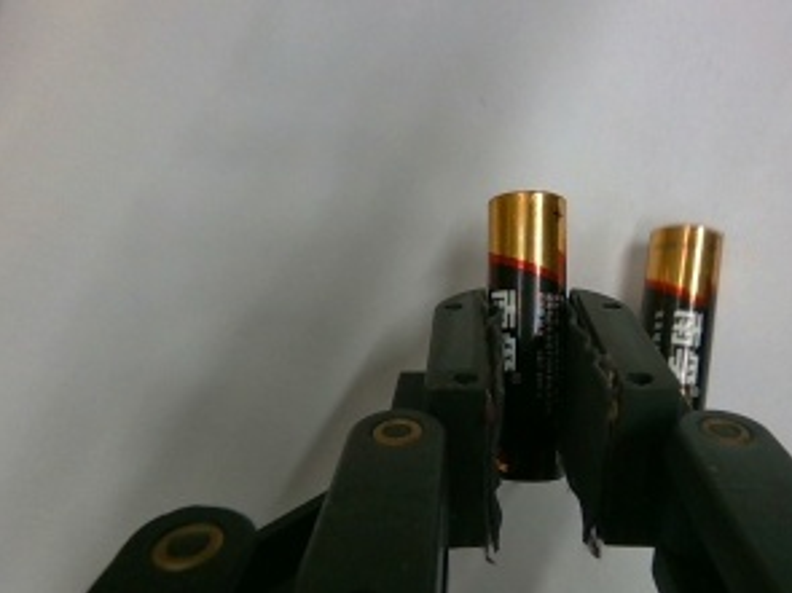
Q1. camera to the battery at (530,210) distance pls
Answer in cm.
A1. 9

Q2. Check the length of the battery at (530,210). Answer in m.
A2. 0.04

